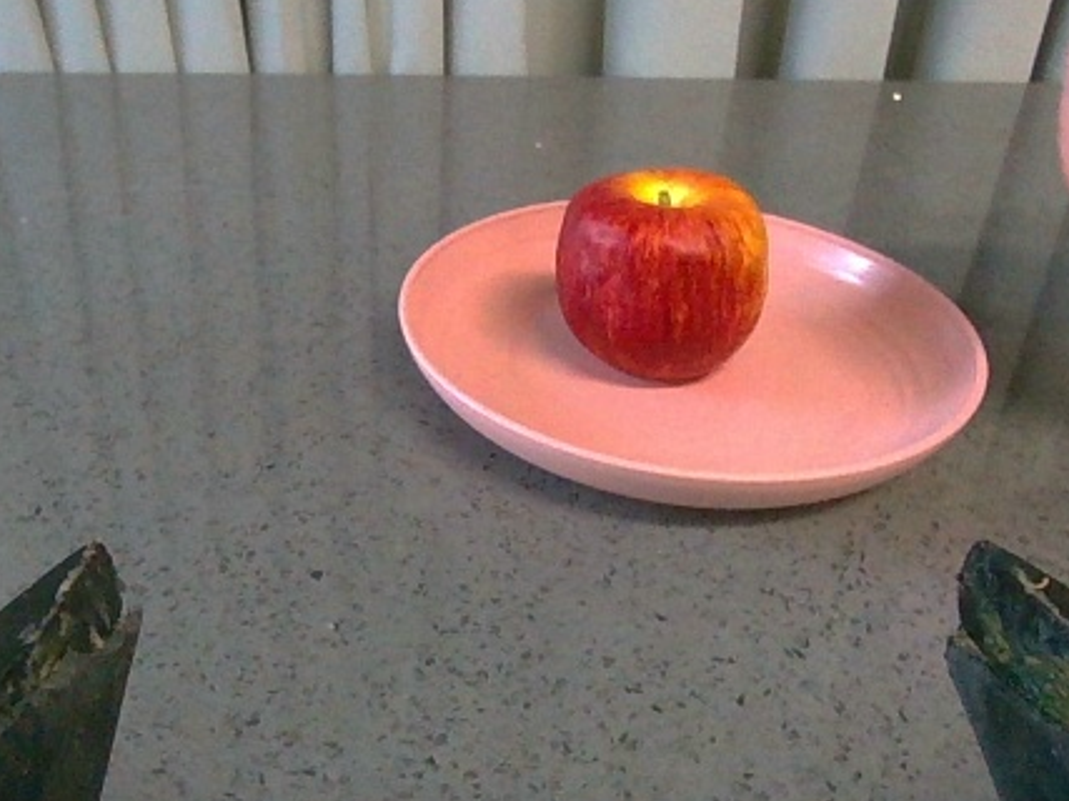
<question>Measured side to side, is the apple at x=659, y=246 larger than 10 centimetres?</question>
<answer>Nope.</answer>
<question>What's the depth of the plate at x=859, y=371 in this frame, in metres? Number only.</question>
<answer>0.351</answer>
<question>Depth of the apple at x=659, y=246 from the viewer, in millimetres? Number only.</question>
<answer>309</answer>
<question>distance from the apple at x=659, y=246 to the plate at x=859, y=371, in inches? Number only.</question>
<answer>3.9</answer>
